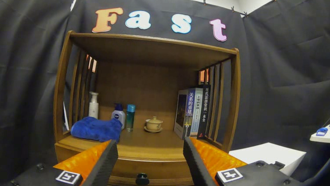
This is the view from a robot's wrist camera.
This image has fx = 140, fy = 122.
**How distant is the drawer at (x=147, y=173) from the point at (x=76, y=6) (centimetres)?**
182.6 cm

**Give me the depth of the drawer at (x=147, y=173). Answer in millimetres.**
368 mm

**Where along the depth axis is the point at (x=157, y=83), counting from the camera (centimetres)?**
75.0 cm

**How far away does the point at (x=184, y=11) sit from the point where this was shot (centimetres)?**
132.6 cm

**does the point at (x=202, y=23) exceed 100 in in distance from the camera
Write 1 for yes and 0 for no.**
0

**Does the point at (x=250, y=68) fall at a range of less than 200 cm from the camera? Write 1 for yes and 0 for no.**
1

